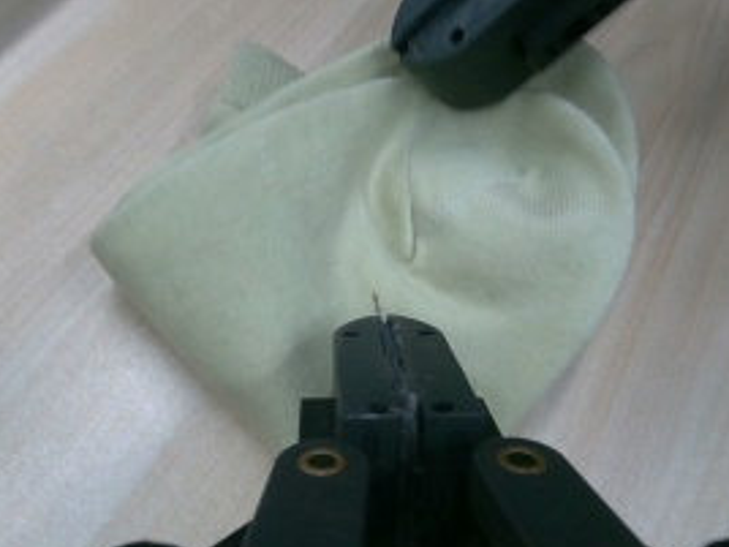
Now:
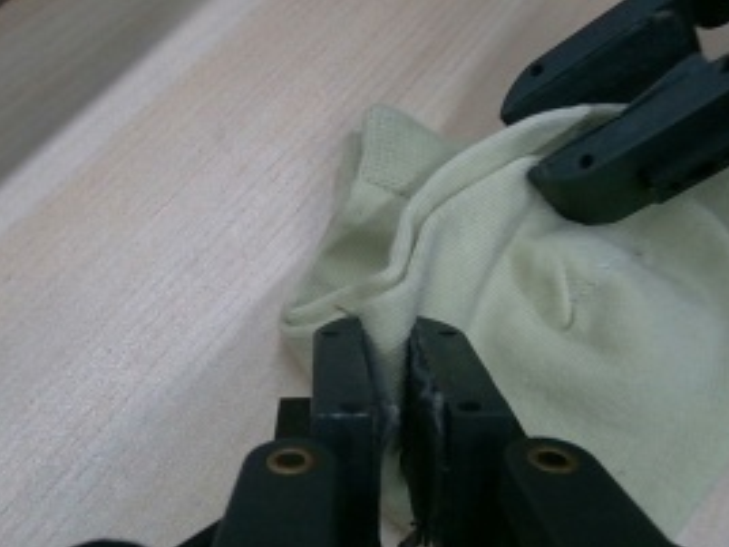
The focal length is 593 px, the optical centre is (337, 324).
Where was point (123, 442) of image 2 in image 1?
out of view
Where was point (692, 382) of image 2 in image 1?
[547, 297]
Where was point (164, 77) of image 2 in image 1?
[34, 57]
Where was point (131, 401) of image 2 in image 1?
[0, 359]
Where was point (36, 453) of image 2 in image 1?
out of view
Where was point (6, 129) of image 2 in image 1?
out of view
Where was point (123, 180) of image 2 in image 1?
out of view
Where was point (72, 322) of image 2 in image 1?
out of view
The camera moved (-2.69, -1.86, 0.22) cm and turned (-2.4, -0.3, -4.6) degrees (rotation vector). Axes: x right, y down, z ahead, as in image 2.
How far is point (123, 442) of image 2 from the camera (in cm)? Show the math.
Same point in image 1: out of view, so can't triangulate
Estimated depth ≈ 11.5 cm
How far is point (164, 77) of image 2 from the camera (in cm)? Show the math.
Same point in image 1: (34, 57)
Lens distortion: small
Corrected for the turn = (34, 57) rotated by (2.4, 0.3, 4.6) degrees = (55, 3)
Parallax in x = 55 − 164 = -109 px
Pixels from centre = 55 − 337 = -282 px
Depth = (focal length × move right − pixels from centre × move ahead) ÷ parallax = (593 × (-2.69) − (-282) × 0.22) ÷ (-109) = (-1595.17 − (-62.04)) ÷ (-109) = -1533.13 ÷ (-109) = 14.1 cm
